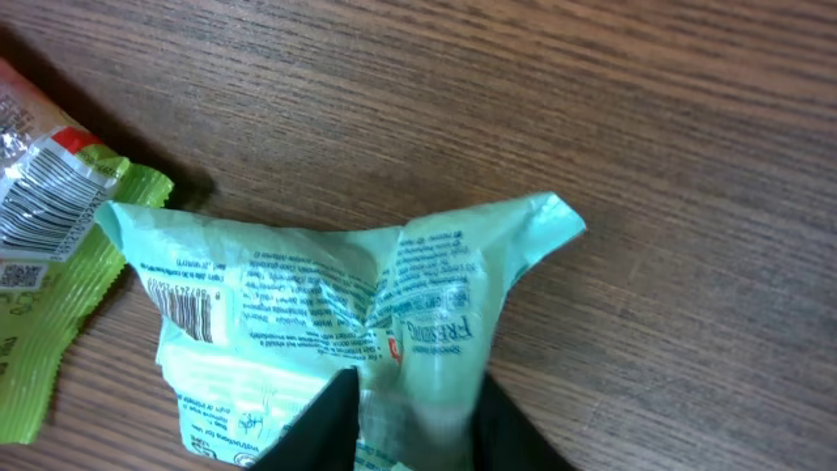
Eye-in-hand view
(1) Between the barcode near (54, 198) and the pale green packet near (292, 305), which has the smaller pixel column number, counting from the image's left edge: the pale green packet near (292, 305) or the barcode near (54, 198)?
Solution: the barcode
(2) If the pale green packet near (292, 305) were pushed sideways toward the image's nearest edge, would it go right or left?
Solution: left
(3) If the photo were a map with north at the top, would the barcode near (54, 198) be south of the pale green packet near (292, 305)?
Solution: no
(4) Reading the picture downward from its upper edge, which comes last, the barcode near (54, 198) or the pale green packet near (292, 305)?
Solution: the pale green packet
